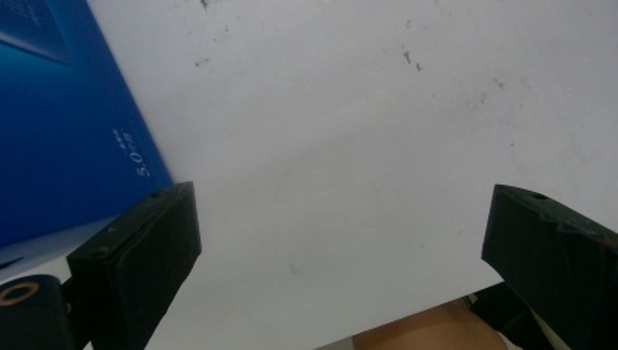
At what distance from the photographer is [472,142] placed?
0.210 meters

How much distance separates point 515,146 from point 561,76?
0.166 feet

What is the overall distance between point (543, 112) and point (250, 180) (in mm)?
199

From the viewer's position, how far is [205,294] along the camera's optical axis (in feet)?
0.797

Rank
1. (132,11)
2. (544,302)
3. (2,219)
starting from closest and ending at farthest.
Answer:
(544,302)
(2,219)
(132,11)

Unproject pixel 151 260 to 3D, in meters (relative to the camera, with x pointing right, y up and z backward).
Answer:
(-0.035, -0.019, -0.072)

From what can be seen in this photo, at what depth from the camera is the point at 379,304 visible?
0.745ft

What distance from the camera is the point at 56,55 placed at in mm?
179

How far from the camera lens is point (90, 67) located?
0.203 m

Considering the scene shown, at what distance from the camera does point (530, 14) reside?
19.9 cm

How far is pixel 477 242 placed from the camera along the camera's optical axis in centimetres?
21.5

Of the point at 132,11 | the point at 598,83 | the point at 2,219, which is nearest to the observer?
the point at 2,219

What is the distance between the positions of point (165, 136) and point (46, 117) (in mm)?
83

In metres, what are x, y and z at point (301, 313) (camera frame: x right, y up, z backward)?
(-0.005, -0.102, -0.235)

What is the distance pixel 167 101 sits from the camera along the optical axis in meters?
0.234

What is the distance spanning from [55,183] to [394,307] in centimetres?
21.5

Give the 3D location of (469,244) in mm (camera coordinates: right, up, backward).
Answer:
(109, -47, -216)

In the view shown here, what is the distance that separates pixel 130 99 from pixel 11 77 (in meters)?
0.083

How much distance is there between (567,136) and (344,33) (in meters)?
0.158

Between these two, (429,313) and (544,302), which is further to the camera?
(429,313)

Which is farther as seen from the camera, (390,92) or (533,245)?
(390,92)

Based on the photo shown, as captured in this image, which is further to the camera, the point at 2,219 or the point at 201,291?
the point at 201,291

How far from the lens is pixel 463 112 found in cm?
20.9
